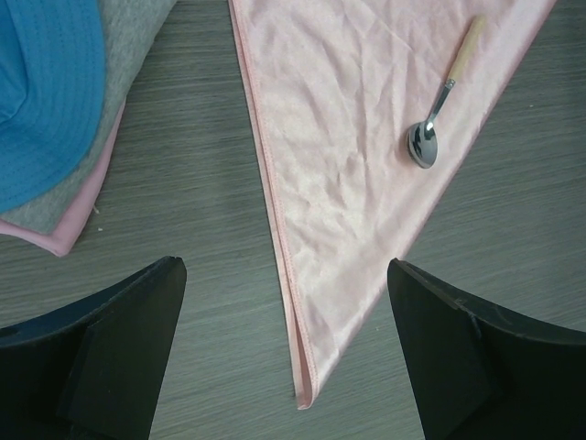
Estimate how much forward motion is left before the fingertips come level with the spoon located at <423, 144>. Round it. Roughly 0.20 m.
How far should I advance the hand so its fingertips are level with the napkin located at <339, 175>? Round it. Close to 0.16 m.
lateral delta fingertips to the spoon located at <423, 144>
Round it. 0.13 m to the right, roughly.
